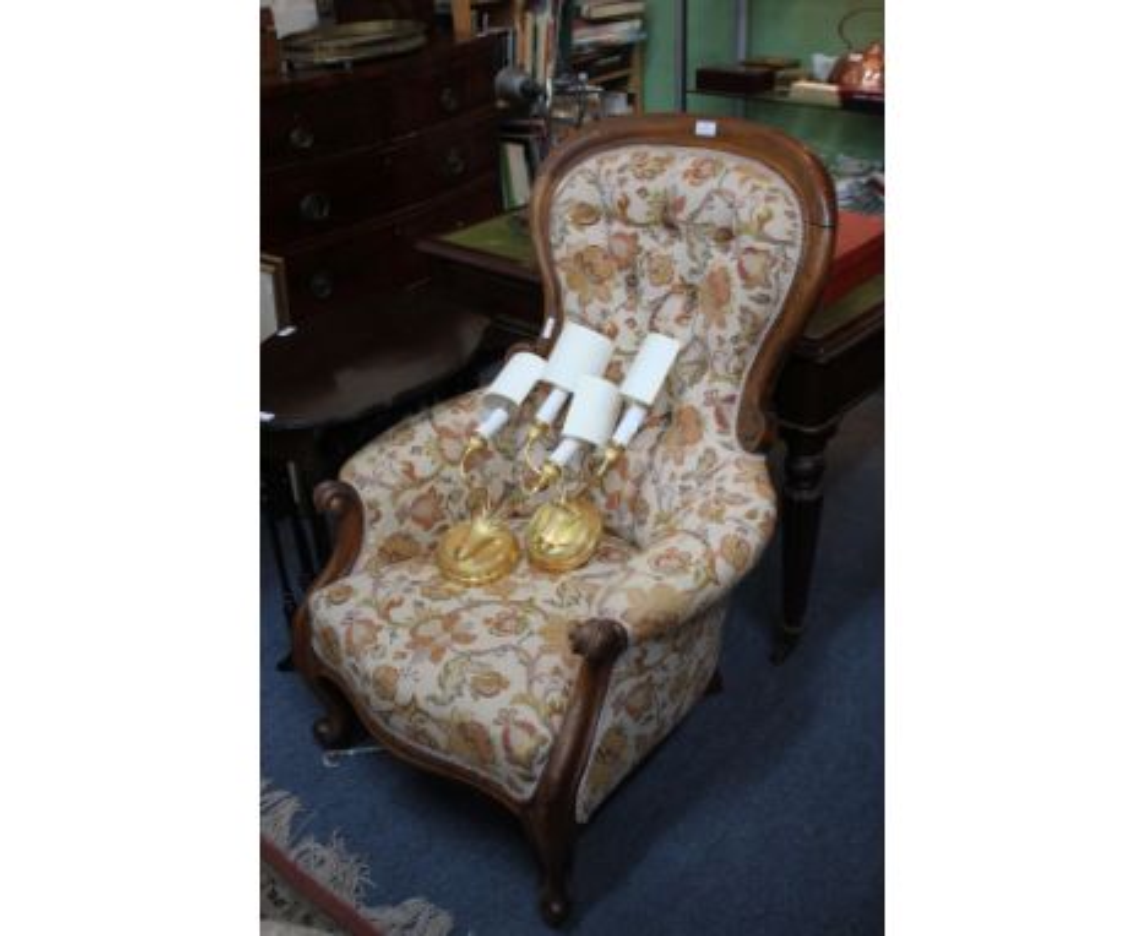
[request] Estimate the camera's range to the book located at [606, 33].
[reply] 4.60m
[request] distance camera the brass tray located at [354, 42]
[reply] 3.90m
[request] Find the depth of the chair seat cushion located at [464, 657].
[reply] 2.58m
[request] Depth estimate for the point at [317, 113], please.
[reply] 3.82m
[request] How far off is the point at [430, 714] from the brass tray located at [354, 42]?
[reply] 2.03m
[request] Find the depth of the point at [398, 72].
[reply] 3.98m
